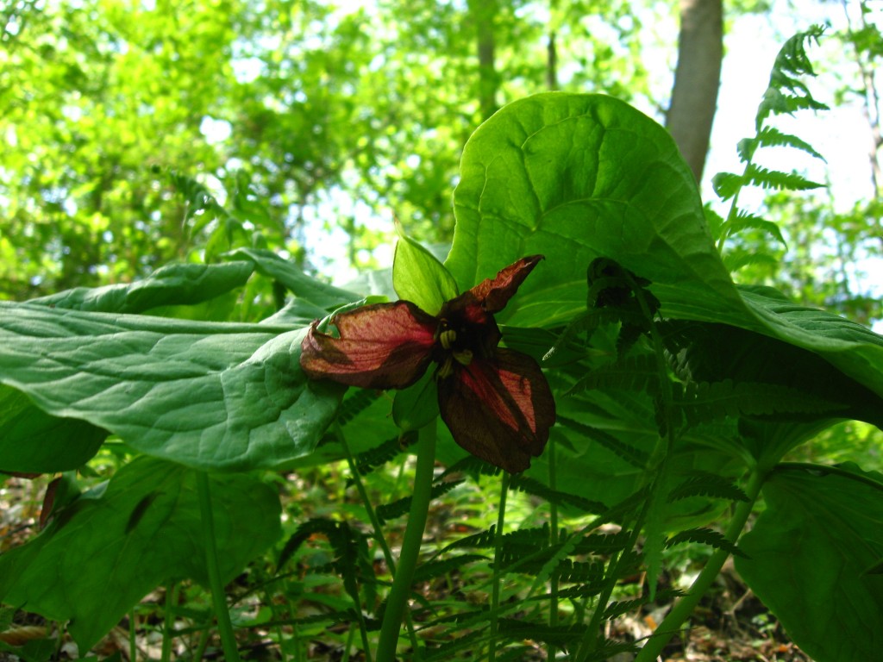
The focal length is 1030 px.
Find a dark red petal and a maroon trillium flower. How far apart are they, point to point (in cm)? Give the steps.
Dark red petal: pixel (372, 346), depth ~ 25.5 cm
Maroon trillium flower: pixel (463, 361), depth ~ 25.8 cm
Gap in the image plane ~ 2.3 cm
Depth gap = 25.8 - 25.5 = 0.3 cm
Distance = sqrt(gap in the image plane**2 + depth gap**2) = sqrt(2.3**2 + 0.3**2) = 2.3 cm
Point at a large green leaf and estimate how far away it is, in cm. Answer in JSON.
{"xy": [579, 205], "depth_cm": 26.8}
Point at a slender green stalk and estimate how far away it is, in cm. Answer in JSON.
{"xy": [377, 537], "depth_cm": 30.5}
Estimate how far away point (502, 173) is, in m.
0.27
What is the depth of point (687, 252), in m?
0.25
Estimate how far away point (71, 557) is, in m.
0.35
